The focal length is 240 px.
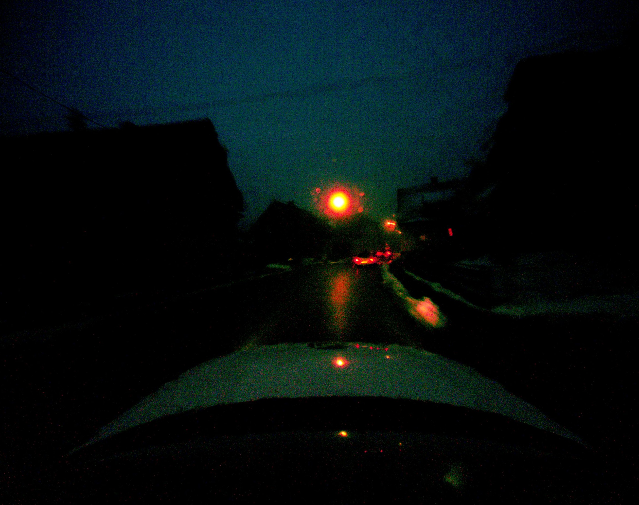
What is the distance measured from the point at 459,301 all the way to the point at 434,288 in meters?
2.19

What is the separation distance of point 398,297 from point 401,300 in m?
0.49

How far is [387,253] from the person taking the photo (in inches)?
1287

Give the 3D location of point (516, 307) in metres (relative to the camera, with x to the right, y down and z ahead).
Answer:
(4.04, 1.17, 5.02)

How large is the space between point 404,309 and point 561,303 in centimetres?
309

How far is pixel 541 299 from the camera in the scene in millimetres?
5003

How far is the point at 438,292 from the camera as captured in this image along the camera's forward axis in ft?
26.1

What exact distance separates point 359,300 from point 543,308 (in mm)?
4316

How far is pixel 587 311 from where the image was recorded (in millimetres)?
4765

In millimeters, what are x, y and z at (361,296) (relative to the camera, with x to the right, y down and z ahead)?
(1306, 1539, 8276)

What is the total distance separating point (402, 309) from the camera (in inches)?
241

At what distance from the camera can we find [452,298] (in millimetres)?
6941

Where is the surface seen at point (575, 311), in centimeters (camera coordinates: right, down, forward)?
(503, 120, 478)

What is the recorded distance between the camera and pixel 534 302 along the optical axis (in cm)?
496

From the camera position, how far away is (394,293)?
26.0 ft

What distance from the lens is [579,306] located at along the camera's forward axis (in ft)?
15.9
